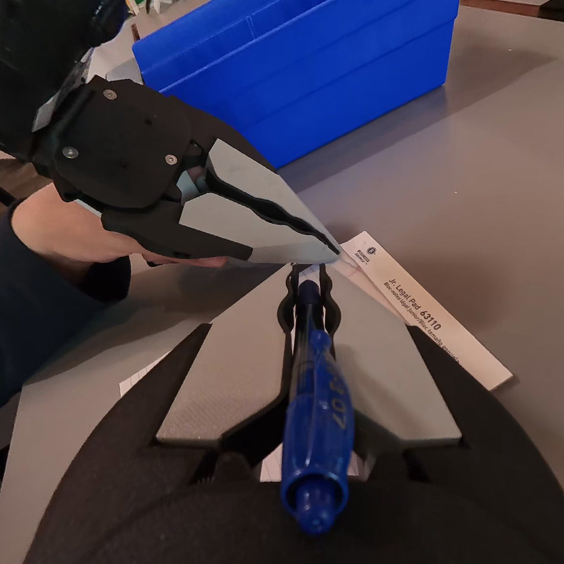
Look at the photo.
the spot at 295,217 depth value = 19.2 cm
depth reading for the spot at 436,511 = 4.5 cm
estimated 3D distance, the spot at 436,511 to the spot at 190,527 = 3.9 cm
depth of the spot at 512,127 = 22.7 cm
